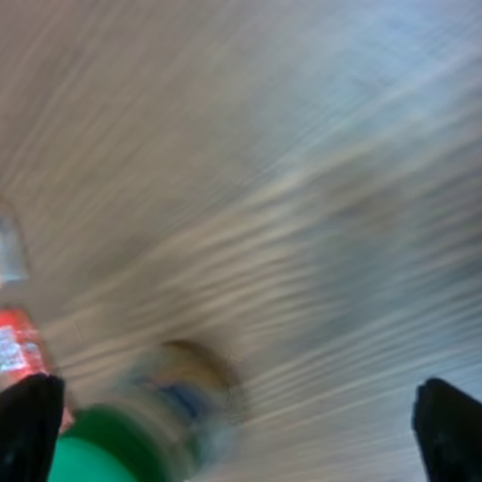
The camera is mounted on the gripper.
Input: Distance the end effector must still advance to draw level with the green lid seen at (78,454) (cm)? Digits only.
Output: 5.4
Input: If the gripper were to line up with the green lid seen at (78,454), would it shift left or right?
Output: left
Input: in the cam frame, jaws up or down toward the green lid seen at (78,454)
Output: down
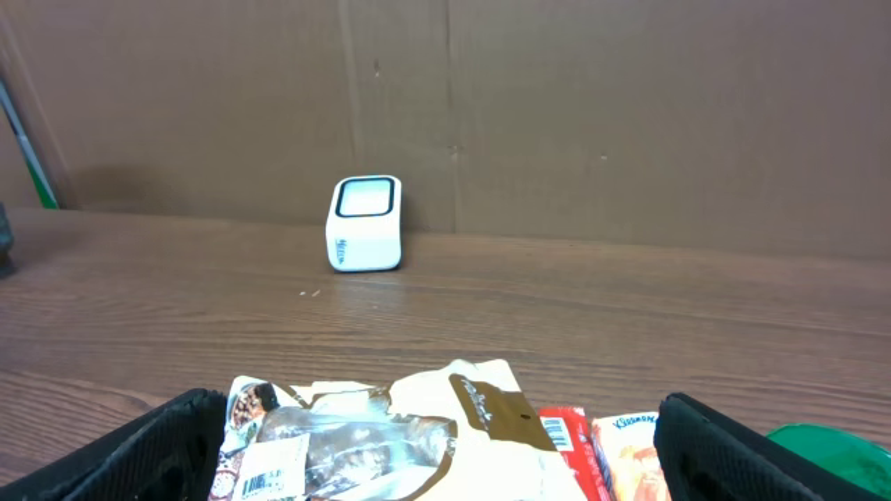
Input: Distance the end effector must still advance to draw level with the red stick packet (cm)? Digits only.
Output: 16.8
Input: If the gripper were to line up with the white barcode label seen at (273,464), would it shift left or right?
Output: left
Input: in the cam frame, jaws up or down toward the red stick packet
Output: down
